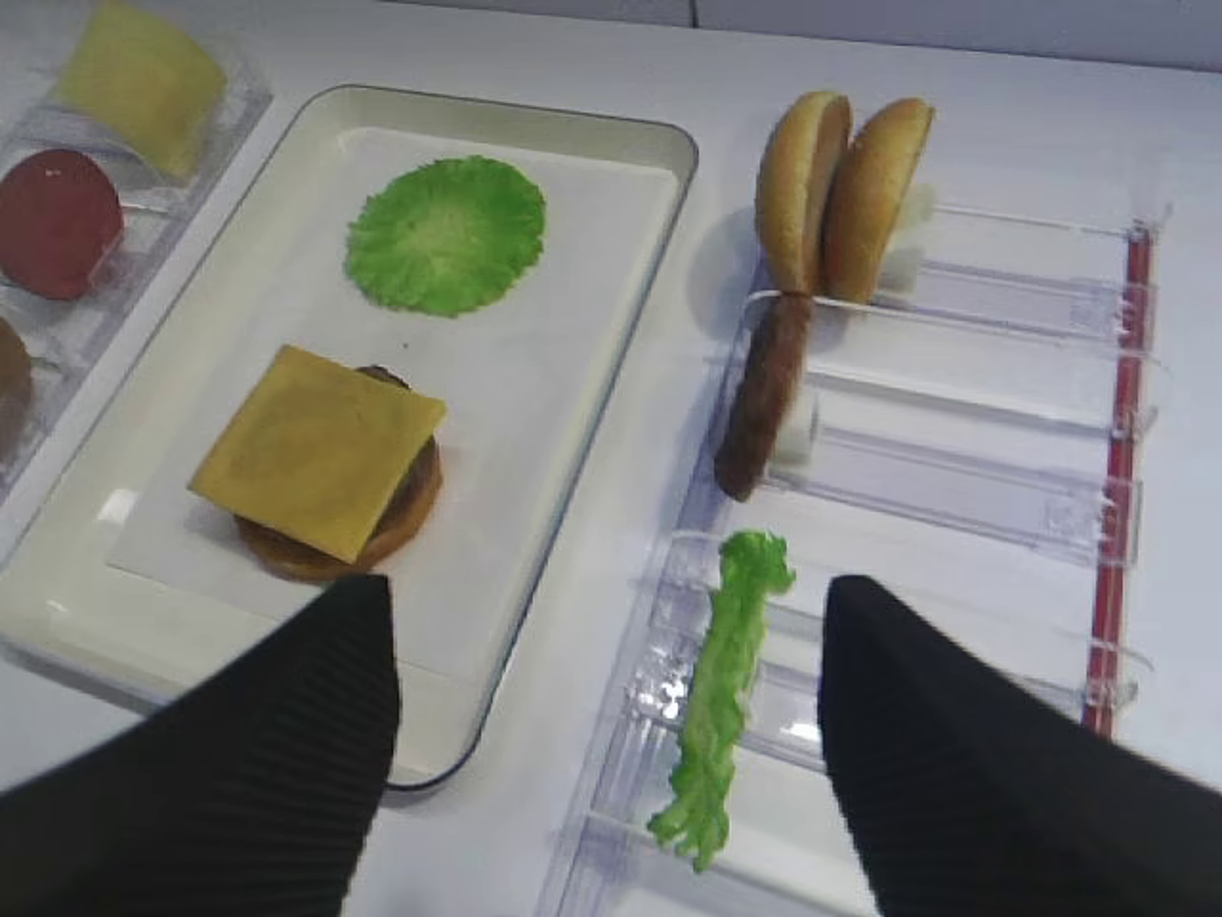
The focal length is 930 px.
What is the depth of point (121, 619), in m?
0.44
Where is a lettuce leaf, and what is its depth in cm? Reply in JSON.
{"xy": [694, 822], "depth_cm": 30.6}
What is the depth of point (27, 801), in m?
0.07
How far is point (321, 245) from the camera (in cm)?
54.2
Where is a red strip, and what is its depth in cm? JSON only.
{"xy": [1121, 457], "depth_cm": 40.9}
